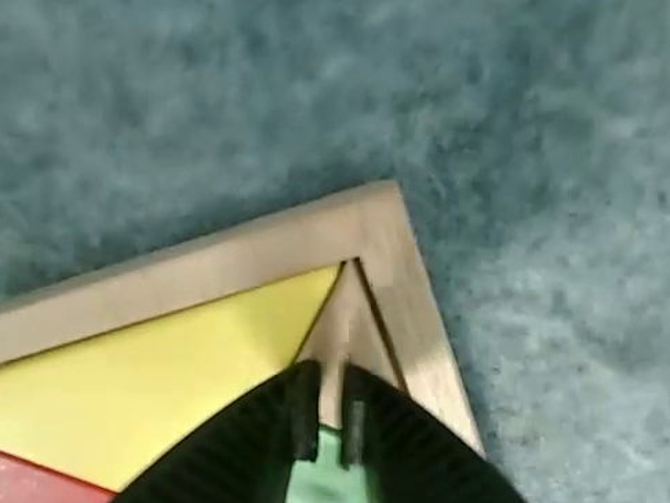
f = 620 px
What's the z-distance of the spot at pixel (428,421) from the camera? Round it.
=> I'd estimate 4 inches.
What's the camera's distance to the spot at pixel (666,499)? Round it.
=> It's about 5 inches away.
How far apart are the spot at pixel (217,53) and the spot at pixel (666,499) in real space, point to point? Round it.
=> 5 inches or so.
